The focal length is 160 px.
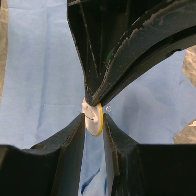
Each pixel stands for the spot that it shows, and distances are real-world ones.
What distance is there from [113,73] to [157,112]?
191 millimetres

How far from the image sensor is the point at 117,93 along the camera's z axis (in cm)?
12.9

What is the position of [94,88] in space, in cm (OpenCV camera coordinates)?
(-0.2, -0.7, 12.5)

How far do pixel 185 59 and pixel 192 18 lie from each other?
1.026ft

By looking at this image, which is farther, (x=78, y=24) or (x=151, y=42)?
(x=78, y=24)

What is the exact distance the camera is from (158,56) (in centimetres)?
9.3

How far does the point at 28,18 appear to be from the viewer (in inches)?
14.17

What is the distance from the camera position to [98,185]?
0.210 meters

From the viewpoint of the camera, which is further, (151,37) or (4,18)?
(4,18)

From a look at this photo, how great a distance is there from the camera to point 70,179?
0.295ft

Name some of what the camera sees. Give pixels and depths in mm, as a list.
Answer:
- brooch (92, 116): 146 mm

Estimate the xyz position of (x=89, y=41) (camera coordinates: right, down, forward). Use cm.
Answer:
(-0.6, -3.8, 10.6)

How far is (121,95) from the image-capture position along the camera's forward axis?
0.264 meters

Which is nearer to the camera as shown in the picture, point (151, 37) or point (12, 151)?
point (12, 151)

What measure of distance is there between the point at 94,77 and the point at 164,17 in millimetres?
76

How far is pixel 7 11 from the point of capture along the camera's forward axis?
1.210 feet

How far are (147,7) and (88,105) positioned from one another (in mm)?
97

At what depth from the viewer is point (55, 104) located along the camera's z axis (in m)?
0.320
